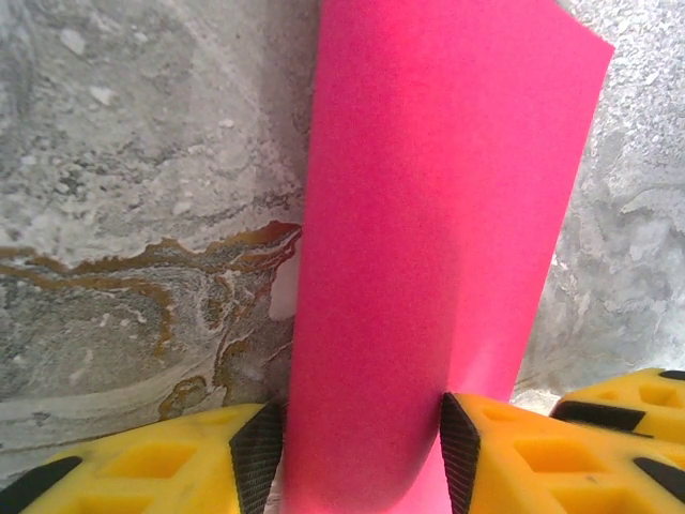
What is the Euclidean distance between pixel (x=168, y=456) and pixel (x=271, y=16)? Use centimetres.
Around 7.4 centimetres, point to point.
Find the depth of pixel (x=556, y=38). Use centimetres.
It's roughly 8.8 centimetres from the lens.
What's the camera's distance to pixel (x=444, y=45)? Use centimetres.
6.9 centimetres or so.
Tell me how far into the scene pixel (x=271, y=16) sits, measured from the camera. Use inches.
Its depth is about 2.6 inches.
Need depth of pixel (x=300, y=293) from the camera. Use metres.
Its depth is about 0.082 metres.
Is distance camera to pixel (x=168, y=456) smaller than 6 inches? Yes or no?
Yes
